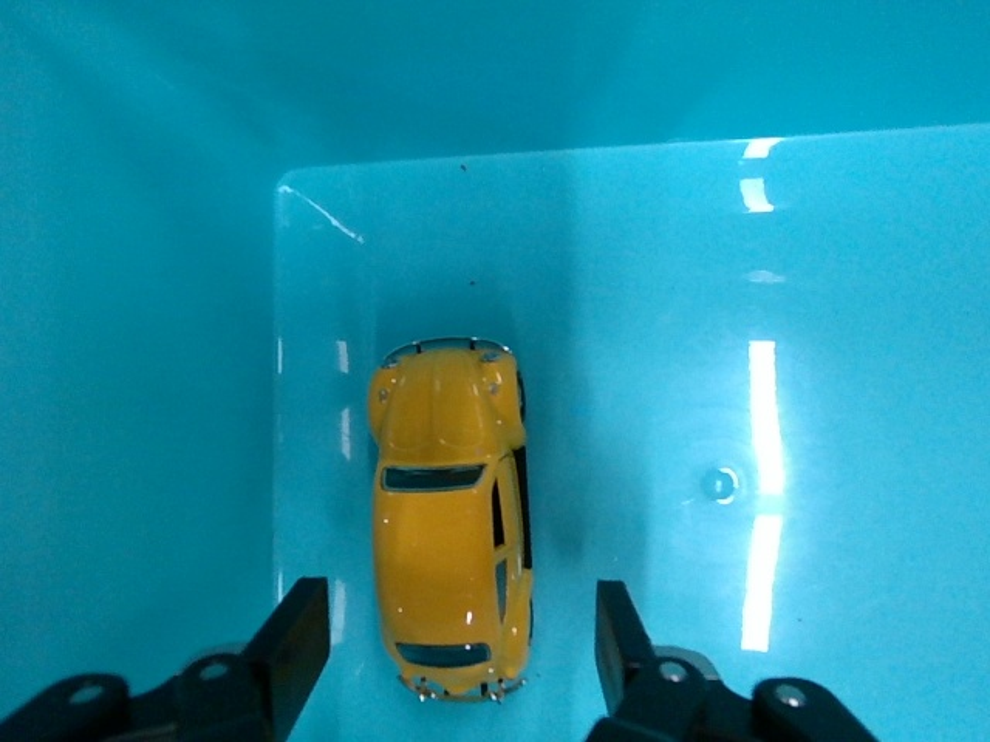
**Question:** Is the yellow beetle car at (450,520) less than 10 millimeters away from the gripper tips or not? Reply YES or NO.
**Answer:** NO

